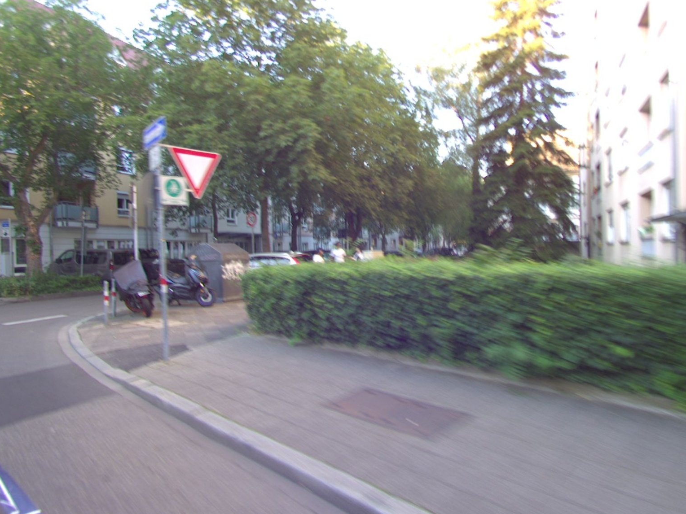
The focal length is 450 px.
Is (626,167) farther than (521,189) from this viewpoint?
No

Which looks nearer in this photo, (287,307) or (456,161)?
(287,307)

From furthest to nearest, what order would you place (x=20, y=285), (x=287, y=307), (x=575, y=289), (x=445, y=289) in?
(x=20, y=285) > (x=287, y=307) > (x=445, y=289) > (x=575, y=289)

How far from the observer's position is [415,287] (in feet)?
17.7

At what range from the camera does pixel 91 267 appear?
71.2 ft

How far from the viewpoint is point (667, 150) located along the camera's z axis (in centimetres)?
1160

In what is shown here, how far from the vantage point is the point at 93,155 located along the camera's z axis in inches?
772

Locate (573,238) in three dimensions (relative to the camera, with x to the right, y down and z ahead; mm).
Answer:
(10943, -859, 21087)

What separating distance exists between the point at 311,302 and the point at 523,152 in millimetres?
17176

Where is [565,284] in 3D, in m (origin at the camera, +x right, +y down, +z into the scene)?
(2.13, 0.26, 4.26)

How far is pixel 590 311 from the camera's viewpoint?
4.12m

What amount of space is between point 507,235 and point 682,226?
441 inches

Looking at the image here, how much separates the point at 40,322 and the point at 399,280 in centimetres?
1008

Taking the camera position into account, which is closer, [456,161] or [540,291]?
[540,291]

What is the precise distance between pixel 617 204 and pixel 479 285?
58.0 feet

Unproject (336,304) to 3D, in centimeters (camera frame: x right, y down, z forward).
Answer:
(-10, 67, 645)

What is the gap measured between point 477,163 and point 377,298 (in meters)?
19.4

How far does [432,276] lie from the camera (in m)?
5.23

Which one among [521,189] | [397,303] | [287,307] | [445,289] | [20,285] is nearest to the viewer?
[445,289]

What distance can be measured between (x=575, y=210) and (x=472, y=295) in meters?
18.9

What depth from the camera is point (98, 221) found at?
27.9 meters

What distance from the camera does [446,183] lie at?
77.0ft

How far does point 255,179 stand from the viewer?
657 inches
